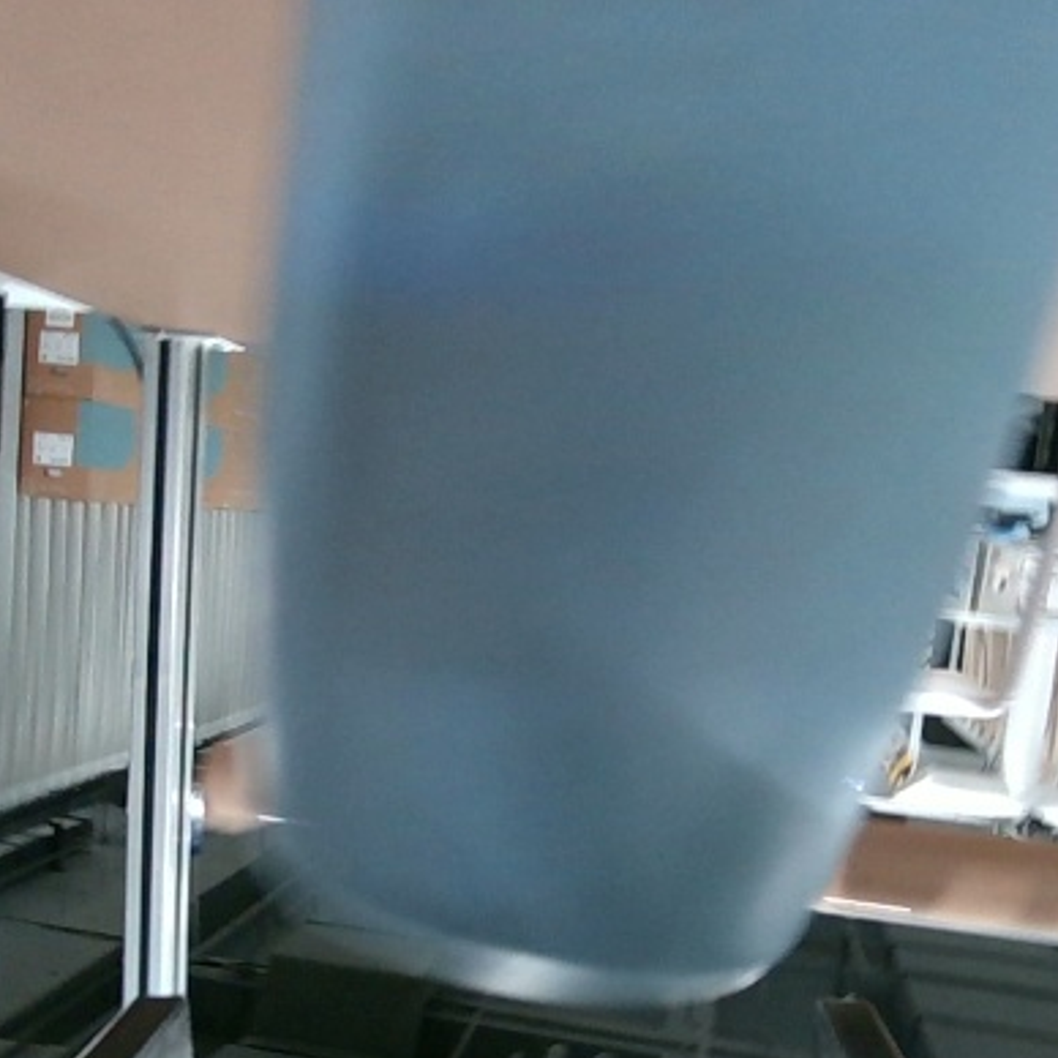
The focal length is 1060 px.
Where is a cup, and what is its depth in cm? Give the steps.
Position in the image: (642, 489)
Edges: (270, 482), (976, 501)
Apparent size = sqrt((976 - 270)**2 + (501 - 482)**2) = 706 px
Actual size ~ 10.7 cm
Distance = focal length * actual size / apparent size = 1060 * 10.7 / 706 = 16.1 cm
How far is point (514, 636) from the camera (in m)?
0.158
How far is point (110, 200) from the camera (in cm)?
47.3
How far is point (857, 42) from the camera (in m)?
0.148
